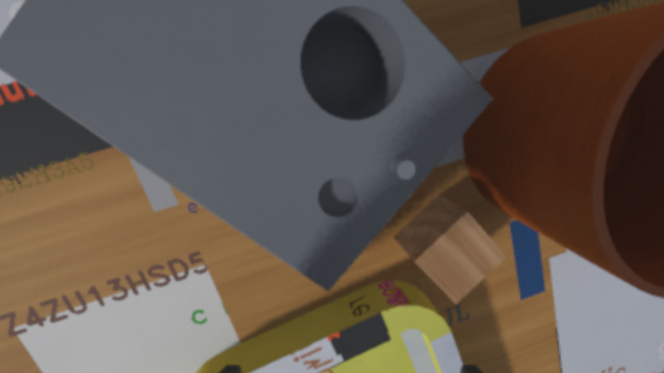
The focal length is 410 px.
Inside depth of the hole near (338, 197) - 4 mm
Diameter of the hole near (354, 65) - 24 mm
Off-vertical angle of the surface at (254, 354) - 0 degrees
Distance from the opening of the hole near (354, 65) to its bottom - 25 mm
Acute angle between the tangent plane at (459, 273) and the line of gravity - 90 degrees
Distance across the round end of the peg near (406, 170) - 4 mm
